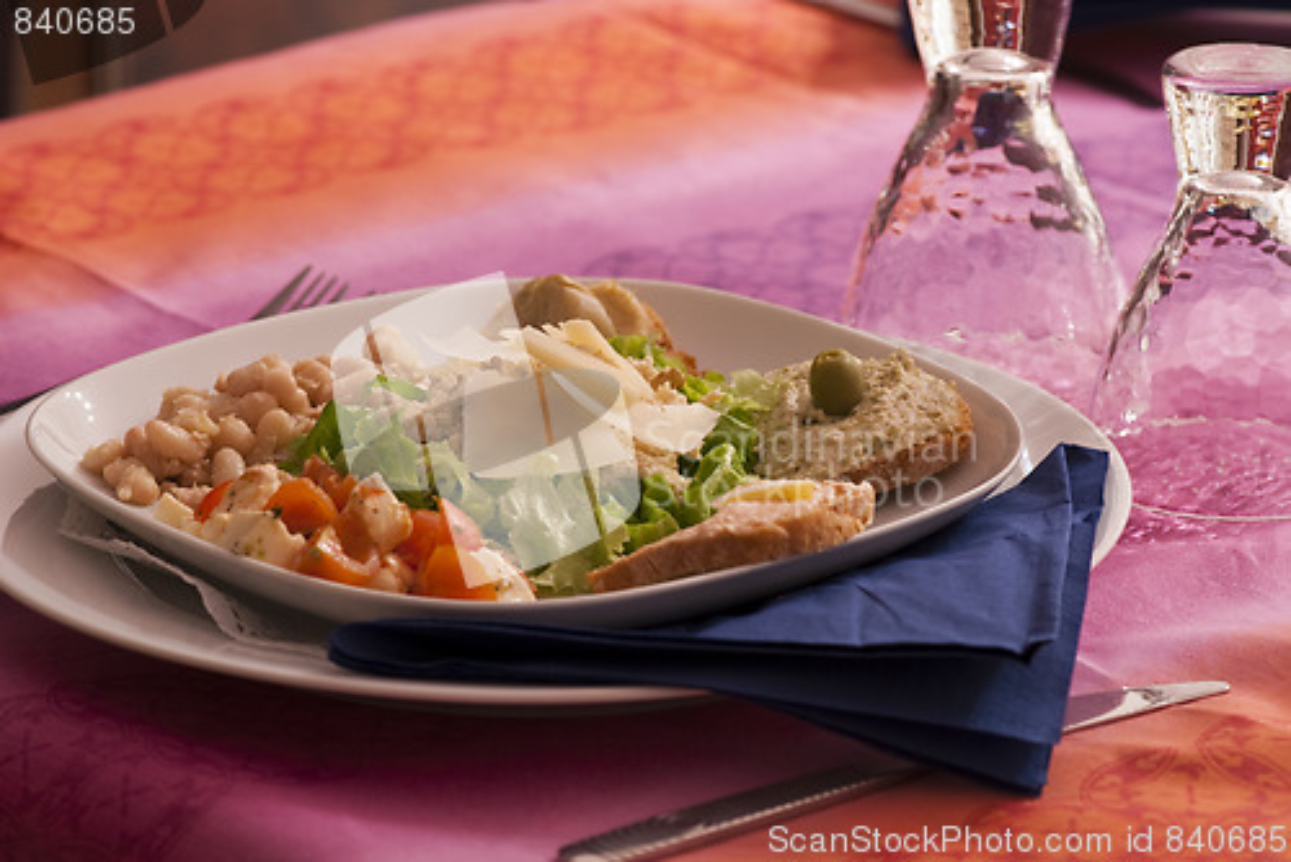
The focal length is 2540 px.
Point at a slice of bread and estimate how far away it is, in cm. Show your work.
Pixel: (750, 532)
Endpoints: (589, 581), (874, 494)
Size in the image = sqrt((874 - 589)^2 + (581 - 494)^2) = 298 px
Real size ≈ 6.9 cm
Depth = focal length * real size / size in the image = 2540 * 6.9 / 298 = 58.8 cm
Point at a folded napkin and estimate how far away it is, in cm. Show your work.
Pixel: (850, 641)
Endpoints: (339, 664), (1083, 610)
Size in the image = sqrt((1083 - 339)^2 + (664 - 610)^2) = 746 px
Real size ≈ 16.5 cm
Depth = focal length * real size / size in the image = 2540 * 16.5 / 746 = 56.2 cm
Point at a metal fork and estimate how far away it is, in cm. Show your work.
Pixel: (303, 298)
Endpoints: (251, 316), (347, 282)
Size in the image = sqrt((347 - 251)^2 + (316 - 282)^2) = 102 px
Real size ≈ 3.5 cm
Depth = focal length * real size / size in the image = 2540 * 3.5 / 102 = 87.2 cm
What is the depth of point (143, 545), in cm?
62.5
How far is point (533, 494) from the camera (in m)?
0.63
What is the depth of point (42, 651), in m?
0.60
